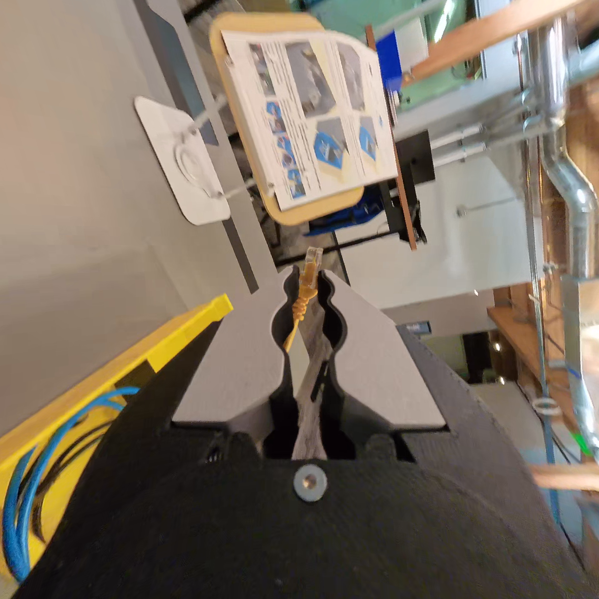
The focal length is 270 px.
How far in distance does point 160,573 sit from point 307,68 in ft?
2.154

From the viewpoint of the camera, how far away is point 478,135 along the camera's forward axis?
3.676 meters

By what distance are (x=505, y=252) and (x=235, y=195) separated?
492.8cm

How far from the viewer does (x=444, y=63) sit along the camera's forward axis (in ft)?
6.984

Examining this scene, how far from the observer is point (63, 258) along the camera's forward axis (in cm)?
32.5

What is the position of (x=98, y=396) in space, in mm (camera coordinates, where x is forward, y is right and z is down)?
(260, -185, 90)

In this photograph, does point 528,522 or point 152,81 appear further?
point 152,81

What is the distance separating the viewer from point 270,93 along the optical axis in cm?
47.5

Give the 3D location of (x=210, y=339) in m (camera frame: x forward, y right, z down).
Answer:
(0.088, -0.028, 0.013)

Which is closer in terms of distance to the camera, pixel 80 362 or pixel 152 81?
pixel 80 362

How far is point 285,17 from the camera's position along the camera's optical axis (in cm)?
47.3

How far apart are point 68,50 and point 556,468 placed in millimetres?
5259

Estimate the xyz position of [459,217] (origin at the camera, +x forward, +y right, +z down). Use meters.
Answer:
(4.181, 2.548, -1.300)

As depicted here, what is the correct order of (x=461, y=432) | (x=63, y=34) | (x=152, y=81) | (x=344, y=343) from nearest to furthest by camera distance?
(x=461, y=432)
(x=344, y=343)
(x=63, y=34)
(x=152, y=81)

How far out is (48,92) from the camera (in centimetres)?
34.8

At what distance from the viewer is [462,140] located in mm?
3787

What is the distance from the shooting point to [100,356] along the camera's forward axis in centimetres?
33.9

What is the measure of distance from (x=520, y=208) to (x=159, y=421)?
5280 mm

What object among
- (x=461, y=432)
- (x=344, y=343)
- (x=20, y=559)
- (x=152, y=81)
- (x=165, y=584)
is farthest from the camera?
(x=152, y=81)

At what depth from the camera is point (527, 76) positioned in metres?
2.877

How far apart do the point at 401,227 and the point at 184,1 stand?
89.25 inches

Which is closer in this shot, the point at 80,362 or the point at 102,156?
the point at 80,362

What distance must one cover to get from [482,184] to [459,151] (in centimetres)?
65.5
